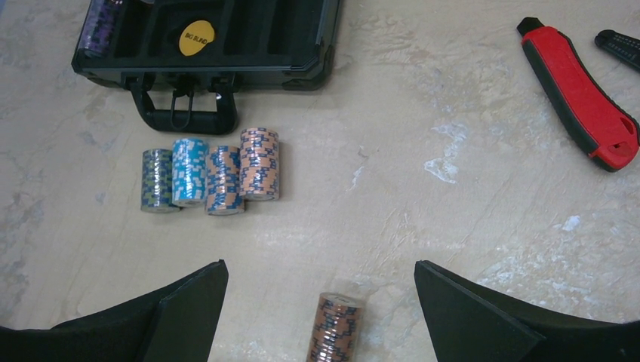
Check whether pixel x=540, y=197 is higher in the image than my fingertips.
Yes.
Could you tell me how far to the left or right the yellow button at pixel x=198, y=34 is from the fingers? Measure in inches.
From here, 6 in to the left.
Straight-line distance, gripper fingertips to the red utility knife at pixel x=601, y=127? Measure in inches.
Close to 10 in.
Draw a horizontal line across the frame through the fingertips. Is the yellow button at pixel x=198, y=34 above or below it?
The yellow button at pixel x=198, y=34 appears above the fingertips in the frame.
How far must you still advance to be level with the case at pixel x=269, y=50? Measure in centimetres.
About 25 cm, forward only.
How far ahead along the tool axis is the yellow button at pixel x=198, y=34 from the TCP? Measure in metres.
It's 0.32 m.
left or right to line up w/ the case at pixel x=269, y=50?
Left, as far as I can tell.
